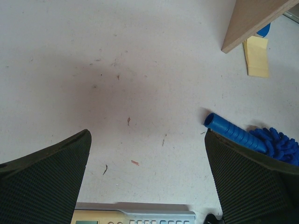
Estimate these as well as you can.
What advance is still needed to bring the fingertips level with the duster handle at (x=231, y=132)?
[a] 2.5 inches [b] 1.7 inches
[a]
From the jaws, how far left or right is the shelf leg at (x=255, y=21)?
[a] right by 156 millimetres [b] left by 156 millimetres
[a]
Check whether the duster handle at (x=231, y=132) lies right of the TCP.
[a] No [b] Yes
[b]
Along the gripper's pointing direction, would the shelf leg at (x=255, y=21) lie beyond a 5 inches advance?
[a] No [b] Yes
[b]
